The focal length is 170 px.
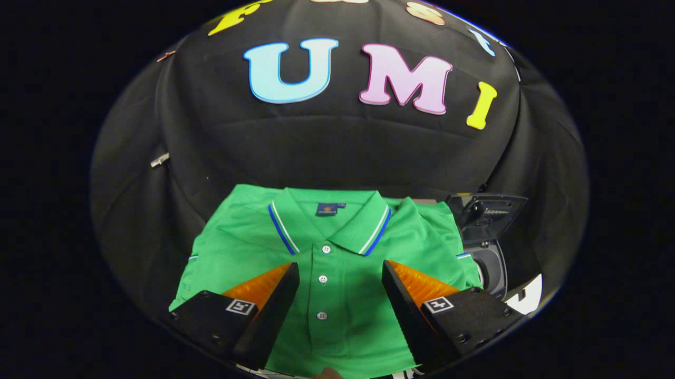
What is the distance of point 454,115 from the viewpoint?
53.9 cm

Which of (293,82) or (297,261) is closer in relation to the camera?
(297,261)

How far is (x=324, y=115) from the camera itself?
54.7 cm

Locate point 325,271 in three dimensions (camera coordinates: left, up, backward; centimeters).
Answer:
(1.6, -9.1, -16.5)

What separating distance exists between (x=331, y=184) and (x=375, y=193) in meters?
0.517

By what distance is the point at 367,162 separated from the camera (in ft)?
2.299

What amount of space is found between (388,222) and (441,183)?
747mm

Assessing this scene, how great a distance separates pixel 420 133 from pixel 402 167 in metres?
0.193

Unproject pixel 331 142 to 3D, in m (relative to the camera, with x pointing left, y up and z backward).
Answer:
(0.036, 0.236, -0.630)

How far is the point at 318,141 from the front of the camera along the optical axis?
62.0cm

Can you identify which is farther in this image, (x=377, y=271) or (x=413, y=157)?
(x=413, y=157)

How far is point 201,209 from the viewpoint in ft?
2.560

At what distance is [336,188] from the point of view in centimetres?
78.0

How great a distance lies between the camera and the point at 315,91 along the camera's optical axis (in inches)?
18.61

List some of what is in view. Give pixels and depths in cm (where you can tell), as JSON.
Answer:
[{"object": "small metal clip", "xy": [160, 159]}, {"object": "green polo shirt", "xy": [337, 247], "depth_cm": 19.0}, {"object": "small washing machine", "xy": [488, 263]}]

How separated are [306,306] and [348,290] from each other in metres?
0.047

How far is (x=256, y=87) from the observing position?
16.55 inches

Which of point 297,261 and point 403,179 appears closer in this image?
point 297,261
